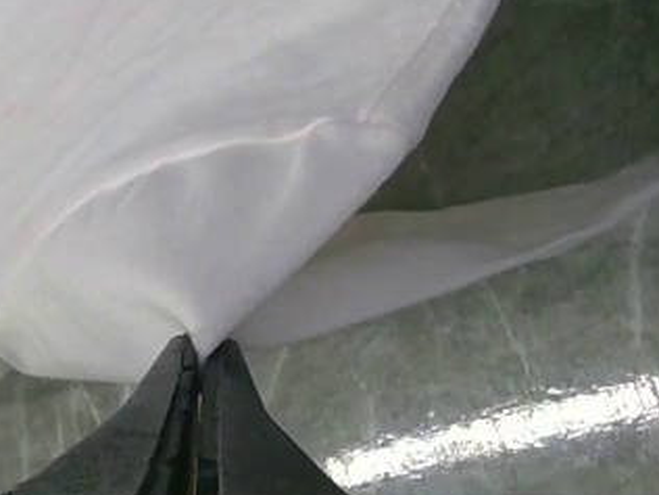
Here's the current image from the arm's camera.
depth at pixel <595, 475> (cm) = 26
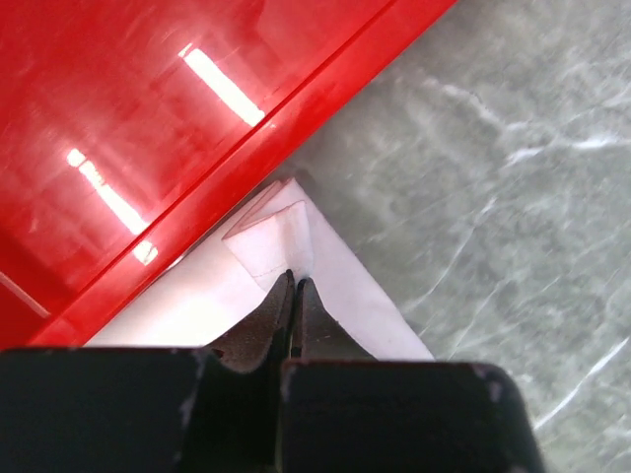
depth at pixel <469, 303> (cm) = 22
